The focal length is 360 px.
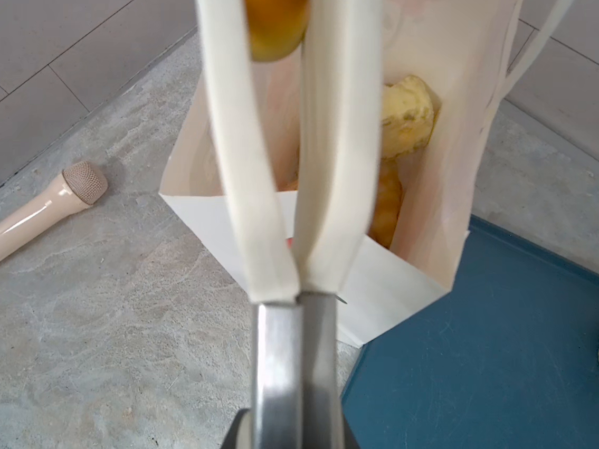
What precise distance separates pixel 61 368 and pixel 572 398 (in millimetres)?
499

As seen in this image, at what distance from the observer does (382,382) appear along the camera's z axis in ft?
1.122

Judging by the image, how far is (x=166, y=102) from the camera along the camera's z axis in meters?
0.472

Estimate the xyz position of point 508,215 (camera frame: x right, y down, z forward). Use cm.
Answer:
(22.4, -0.9, 39.8)

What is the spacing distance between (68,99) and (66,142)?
86 mm

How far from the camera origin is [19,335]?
1.240ft

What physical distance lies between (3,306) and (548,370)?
0.571 metres

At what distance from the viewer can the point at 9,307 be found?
38.9cm

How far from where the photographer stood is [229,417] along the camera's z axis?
34.3 cm

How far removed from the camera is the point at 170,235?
40.9 centimetres

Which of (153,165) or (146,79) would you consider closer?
(153,165)

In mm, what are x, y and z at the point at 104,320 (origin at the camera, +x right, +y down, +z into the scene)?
(-215, 99, 379)

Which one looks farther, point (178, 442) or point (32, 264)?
point (32, 264)

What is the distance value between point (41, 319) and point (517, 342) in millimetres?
496

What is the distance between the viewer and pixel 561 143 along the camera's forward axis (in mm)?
424

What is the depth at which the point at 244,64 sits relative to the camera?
5.8cm

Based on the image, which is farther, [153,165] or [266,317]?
[153,165]

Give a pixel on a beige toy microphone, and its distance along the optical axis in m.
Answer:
(12,231), 0.394 m
